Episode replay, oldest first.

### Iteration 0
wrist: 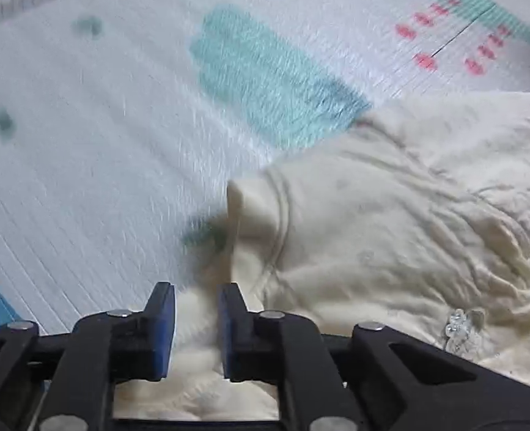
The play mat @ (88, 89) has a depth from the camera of 268 mm.
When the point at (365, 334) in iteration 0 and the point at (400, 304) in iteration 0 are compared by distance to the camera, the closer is the point at (365, 334) in iteration 0.

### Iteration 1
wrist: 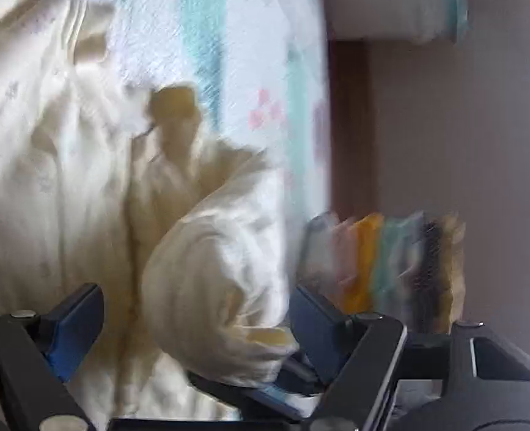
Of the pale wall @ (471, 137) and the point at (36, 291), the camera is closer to the point at (36, 291).
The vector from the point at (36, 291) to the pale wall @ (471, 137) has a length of 1647 mm.
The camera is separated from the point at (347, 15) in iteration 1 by 1393 mm.

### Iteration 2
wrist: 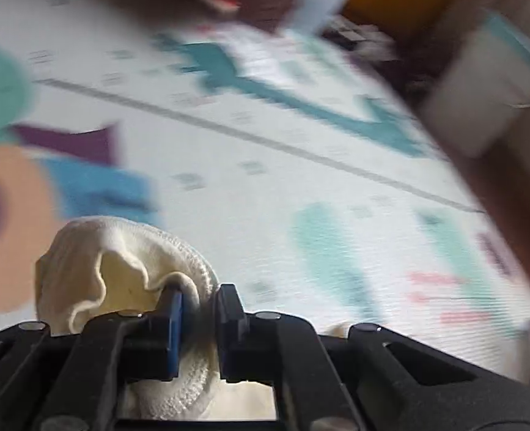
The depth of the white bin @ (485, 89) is 1390 mm.
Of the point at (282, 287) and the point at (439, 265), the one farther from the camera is the point at (439, 265).
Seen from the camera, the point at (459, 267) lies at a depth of 757 mm.

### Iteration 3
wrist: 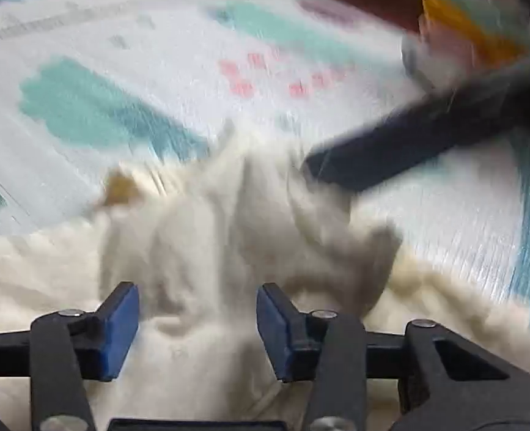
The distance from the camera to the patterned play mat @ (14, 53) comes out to 411 mm.
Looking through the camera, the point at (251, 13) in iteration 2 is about 721 mm away.
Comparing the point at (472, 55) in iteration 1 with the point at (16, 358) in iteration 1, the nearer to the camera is the point at (16, 358) in iteration 1.
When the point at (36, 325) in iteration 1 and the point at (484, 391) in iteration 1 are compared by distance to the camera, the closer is the point at (484, 391) in iteration 1.
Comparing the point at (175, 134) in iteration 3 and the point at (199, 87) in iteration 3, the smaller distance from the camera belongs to the point at (175, 134) in iteration 3.
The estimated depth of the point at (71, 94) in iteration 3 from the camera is 361 mm.
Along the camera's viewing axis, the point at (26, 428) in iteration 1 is 57 mm out.
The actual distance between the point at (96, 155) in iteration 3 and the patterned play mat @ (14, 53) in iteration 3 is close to 223 mm.
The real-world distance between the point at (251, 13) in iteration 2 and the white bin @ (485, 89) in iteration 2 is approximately 1031 mm.
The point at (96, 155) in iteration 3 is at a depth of 306 mm.
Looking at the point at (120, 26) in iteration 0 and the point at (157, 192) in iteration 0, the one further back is the point at (120, 26) in iteration 0.
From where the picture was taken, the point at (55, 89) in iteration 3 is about 365 mm away.
